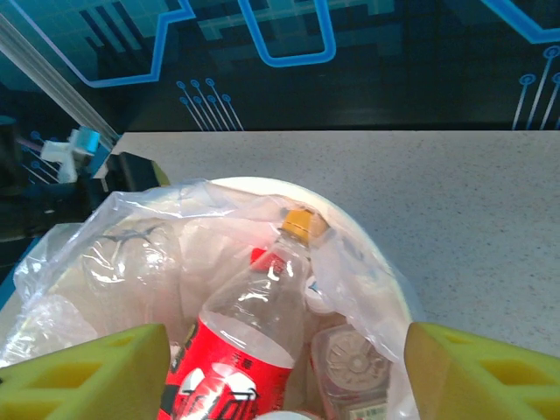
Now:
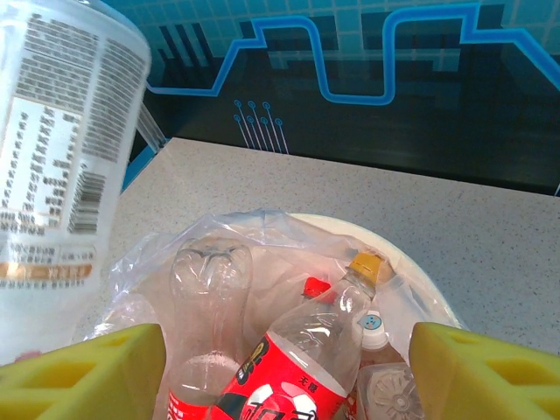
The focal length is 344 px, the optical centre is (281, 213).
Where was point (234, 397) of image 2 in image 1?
[168, 388]
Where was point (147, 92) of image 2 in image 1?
[85, 88]
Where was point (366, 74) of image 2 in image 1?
[302, 30]
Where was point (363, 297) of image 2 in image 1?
[301, 257]
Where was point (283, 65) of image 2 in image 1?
[217, 34]
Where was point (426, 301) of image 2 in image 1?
[358, 249]
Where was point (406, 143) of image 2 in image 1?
[358, 99]
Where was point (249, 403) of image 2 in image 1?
[181, 392]
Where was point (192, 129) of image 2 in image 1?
[142, 121]
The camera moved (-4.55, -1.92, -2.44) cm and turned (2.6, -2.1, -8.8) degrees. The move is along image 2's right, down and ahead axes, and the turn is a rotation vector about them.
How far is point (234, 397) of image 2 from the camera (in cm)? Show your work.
In image 1: (168, 388)
Lens distortion: small
With the camera's turn undone = (168, 388) rotated by (-2.6, 2.1, 8.8) degrees = (153, 387)
Disparity in x = 153 - 234 = -81 px
Pixels from centre = 153 - 281 = -128 px
Depth = (focal length * move right - pixels from centre * move ahead) / disparity = (344 * (-4.55) - (-128) * (-2.44)) / (-81) = (-1565.2 - 312.32) / (-81) = -1877.52 / (-81) = 23.2 cm
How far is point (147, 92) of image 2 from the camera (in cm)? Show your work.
In image 1: (85, 88)
Lens distortion: small
With the camera's turn undone = (85, 88) rotated by (-2.6, 2.1, 8.8) degrees = (124, 81)
Disparity in x = 124 - 147 = -23 px
Pixels from centre = 124 - 281 = -157 px
Depth = (focal length * move right - pixels from centre * move ahead) / disparity = (344 * (-4.55) - (-157) * (-2.44)) / (-23) = (-1565.2 - 383.08) / (-23) = -1948.28 / (-23) = 84.7 cm
